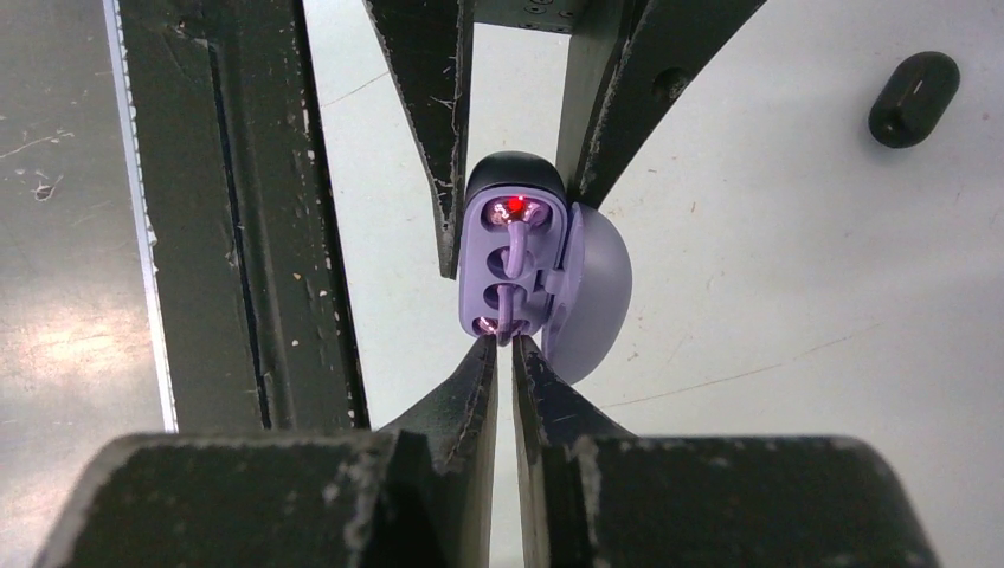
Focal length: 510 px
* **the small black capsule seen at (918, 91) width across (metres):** 0.038
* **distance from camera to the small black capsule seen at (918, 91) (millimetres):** 327
